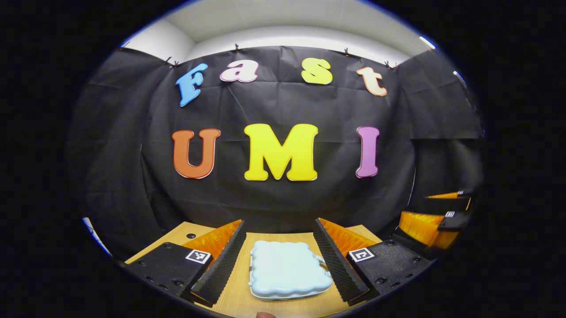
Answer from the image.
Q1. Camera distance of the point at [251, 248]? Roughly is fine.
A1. about 487 millimeters

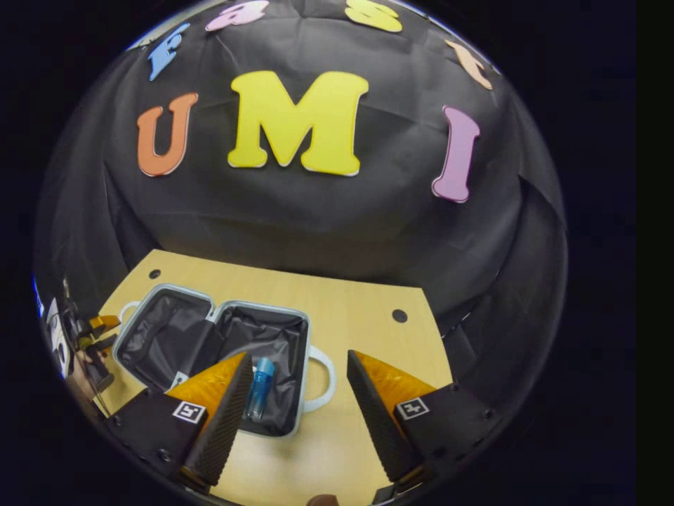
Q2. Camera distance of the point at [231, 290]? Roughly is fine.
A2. about 580 millimeters

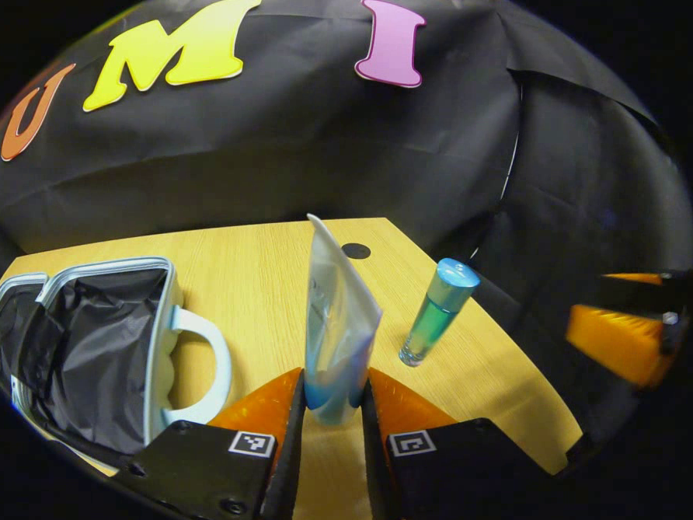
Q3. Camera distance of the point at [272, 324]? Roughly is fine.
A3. about 272 millimeters

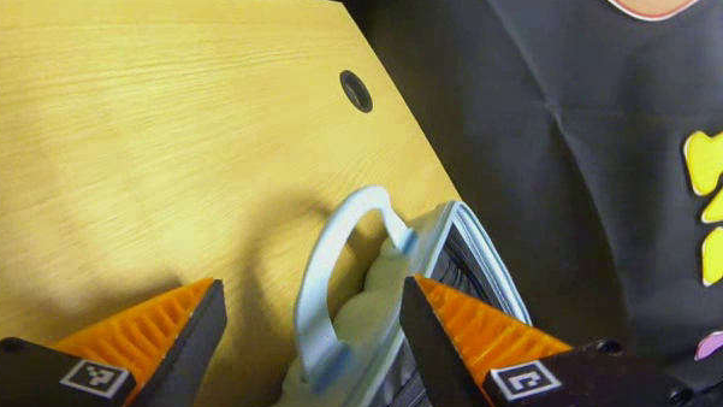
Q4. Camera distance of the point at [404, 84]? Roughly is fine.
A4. about 477 millimeters

